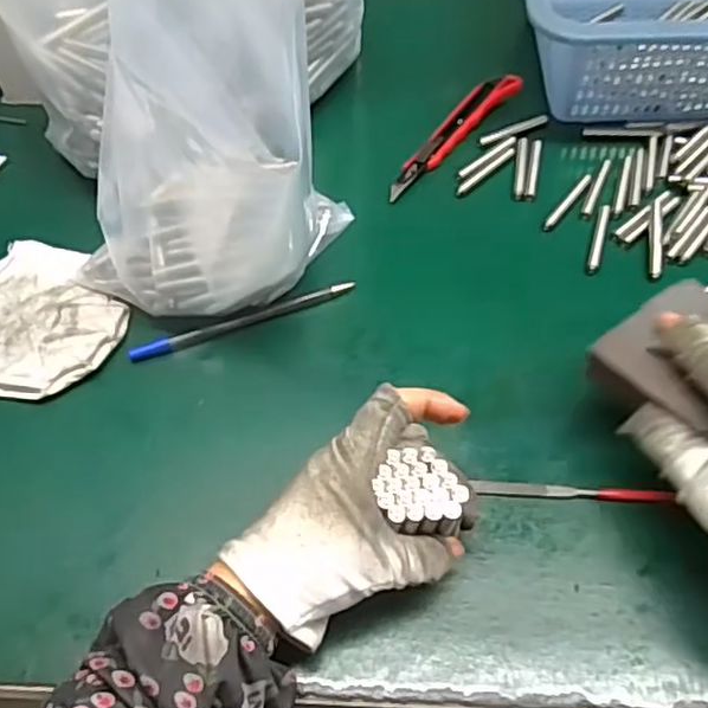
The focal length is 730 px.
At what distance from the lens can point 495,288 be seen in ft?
1.538

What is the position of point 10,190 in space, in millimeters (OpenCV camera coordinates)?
(-249, -117, 542)

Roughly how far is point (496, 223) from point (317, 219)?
4.81 inches

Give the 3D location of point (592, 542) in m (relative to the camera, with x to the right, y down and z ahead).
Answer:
(0.121, 0.096, 0.363)

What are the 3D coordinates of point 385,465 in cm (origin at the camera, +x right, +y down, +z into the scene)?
(1.5, 5.2, 32.9)

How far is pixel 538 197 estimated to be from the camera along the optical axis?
513 millimetres

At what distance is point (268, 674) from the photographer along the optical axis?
293 mm

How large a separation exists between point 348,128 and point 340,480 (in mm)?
383

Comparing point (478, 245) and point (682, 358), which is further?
point (478, 245)

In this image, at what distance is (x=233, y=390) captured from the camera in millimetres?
429

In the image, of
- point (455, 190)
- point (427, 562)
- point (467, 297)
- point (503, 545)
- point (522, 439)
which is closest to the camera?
point (427, 562)

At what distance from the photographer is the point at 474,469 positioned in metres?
0.393

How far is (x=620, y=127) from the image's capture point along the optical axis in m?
0.552

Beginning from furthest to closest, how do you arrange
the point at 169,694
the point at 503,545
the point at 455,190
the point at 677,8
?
1. the point at 677,8
2. the point at 455,190
3. the point at 503,545
4. the point at 169,694

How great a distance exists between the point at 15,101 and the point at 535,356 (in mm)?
465

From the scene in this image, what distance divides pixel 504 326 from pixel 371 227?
4.66 inches

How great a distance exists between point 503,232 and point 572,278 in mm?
58

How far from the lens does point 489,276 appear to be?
47.4 cm

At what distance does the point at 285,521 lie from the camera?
31.4 cm

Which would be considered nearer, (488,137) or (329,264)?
(329,264)

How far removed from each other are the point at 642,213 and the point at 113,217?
33.7cm

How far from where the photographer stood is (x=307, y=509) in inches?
12.38

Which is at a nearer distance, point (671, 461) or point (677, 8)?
point (671, 461)
